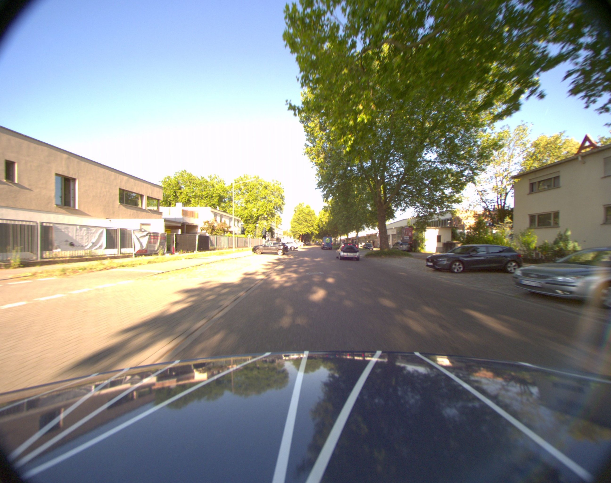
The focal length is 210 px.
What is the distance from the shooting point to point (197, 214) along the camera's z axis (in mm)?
37518

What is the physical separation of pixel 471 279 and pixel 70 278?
15885 millimetres

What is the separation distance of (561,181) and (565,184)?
0.38 m

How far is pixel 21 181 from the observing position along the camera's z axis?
1312 centimetres

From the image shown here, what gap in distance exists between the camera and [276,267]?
47.5ft

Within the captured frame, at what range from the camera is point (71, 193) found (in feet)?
53.2

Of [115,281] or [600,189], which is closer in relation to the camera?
[115,281]

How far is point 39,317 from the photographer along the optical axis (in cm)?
445

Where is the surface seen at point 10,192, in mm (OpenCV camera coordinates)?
(-17473, -3055, 12657)

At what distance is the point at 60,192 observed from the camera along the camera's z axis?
16648mm

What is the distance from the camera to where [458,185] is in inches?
768

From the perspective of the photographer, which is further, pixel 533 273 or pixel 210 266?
pixel 210 266

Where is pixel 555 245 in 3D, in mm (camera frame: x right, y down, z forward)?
(15433, 76, 13296)

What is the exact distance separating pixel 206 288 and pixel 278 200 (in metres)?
49.4

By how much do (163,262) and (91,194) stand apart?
1095cm

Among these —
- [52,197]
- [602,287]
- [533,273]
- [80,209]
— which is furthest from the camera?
[80,209]

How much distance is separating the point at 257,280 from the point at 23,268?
1045 cm

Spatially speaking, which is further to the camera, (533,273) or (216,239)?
(216,239)

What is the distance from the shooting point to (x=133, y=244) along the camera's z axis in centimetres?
1545

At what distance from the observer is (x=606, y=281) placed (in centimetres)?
485

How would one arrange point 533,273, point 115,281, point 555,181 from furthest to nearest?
point 555,181 → point 115,281 → point 533,273

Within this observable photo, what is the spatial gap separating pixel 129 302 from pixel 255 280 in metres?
4.50

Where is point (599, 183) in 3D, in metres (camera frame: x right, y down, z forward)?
(20.40, -4.22, 14.95)
